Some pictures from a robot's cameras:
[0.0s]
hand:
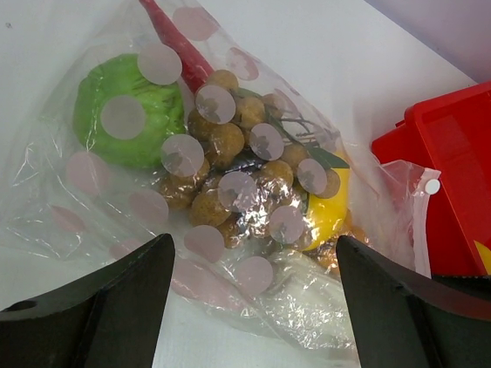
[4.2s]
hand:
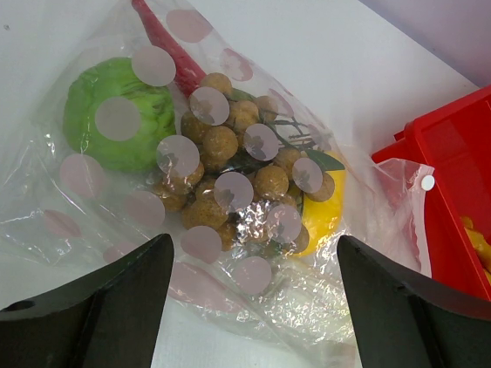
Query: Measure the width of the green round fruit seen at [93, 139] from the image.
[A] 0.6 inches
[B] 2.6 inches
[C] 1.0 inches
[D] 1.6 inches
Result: B
